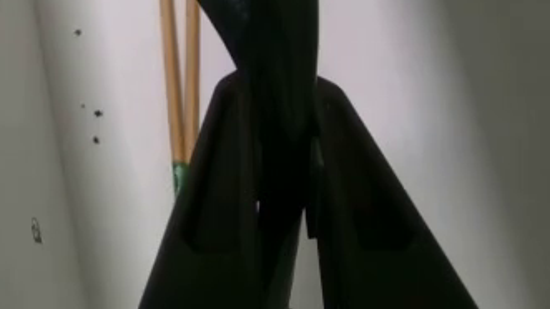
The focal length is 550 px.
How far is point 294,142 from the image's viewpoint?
108 mm

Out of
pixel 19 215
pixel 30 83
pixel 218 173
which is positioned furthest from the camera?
pixel 30 83

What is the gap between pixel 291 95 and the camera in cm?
10.5

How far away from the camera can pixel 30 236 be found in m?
0.203

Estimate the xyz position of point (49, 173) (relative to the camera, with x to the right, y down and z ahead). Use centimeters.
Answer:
(-10.4, 0.9, 24.3)

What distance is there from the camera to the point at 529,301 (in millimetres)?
274

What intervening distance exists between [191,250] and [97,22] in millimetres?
225

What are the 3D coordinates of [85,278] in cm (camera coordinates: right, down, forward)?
(-9.3, 6.0, 26.4)

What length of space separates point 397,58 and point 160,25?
0.126 metres

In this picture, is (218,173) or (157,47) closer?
(218,173)

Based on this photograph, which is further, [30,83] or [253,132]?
[30,83]

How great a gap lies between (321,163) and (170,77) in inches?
7.54

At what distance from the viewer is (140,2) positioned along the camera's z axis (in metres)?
0.276

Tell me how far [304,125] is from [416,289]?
0.135 feet

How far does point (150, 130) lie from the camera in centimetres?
27.3

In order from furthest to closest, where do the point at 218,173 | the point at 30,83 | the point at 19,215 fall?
1. the point at 30,83
2. the point at 19,215
3. the point at 218,173

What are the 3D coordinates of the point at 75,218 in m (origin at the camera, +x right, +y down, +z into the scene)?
(-0.100, 0.032, 0.267)

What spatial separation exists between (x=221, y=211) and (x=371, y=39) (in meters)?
0.213

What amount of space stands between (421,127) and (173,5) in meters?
0.143

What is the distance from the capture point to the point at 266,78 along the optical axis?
0.341 feet

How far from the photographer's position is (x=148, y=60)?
27.5cm

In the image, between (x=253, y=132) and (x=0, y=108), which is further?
(x=0, y=108)

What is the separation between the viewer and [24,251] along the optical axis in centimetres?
19.4
